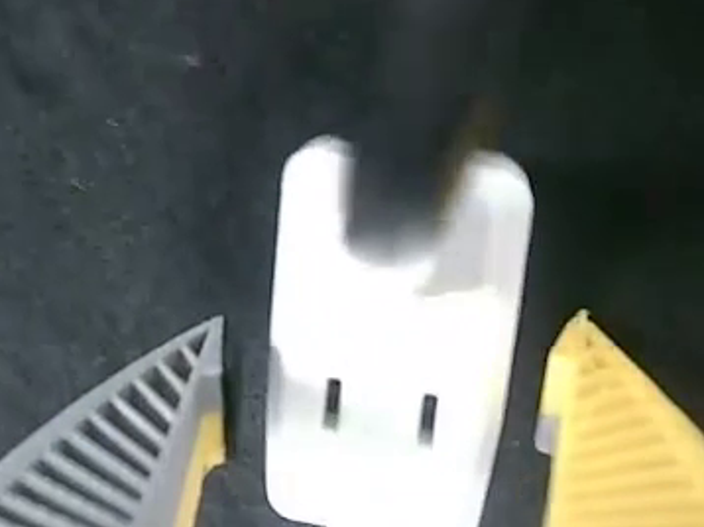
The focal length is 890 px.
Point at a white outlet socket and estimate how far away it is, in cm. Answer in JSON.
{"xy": [388, 400], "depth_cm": 11.0}
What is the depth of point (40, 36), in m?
0.135
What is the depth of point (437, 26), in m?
0.122
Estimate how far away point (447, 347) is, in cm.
10.8
